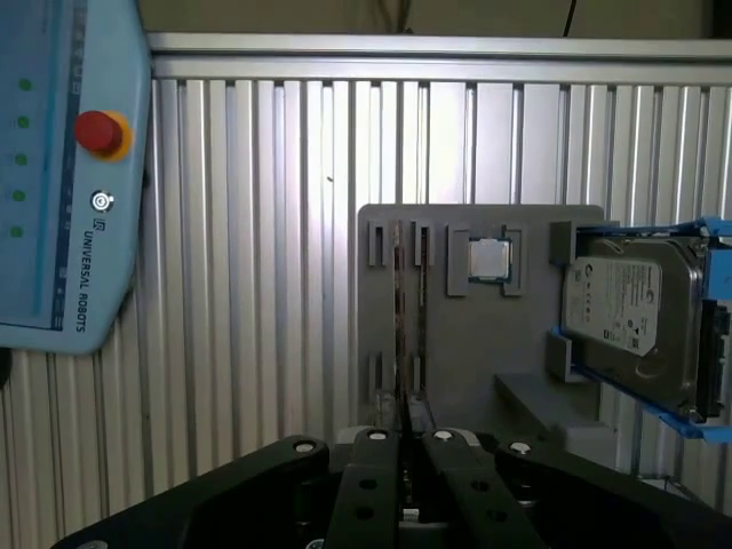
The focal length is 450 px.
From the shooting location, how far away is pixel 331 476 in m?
0.105

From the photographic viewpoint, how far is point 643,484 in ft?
0.286

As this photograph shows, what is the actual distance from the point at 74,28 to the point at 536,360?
1.456 ft

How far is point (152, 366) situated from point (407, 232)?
0.246 m

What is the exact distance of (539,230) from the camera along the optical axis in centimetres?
37.4

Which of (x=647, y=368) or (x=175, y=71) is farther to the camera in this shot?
(x=175, y=71)

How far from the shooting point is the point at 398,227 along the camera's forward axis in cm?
37.1

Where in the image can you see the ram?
(399,310)

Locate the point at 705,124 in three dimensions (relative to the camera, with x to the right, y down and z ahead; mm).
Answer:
(284, -131, 375)

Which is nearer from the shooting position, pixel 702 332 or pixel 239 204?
pixel 702 332

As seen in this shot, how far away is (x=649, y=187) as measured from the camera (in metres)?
0.379

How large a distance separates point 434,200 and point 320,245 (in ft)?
0.333

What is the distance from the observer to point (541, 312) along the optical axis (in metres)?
0.380

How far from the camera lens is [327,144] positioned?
37.2 centimetres

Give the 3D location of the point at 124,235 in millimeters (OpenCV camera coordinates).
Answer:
(-186, -34, 344)

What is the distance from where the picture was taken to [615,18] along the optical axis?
37.6 cm

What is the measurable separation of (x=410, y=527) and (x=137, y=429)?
0.381m

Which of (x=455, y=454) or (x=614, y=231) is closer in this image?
(x=455, y=454)
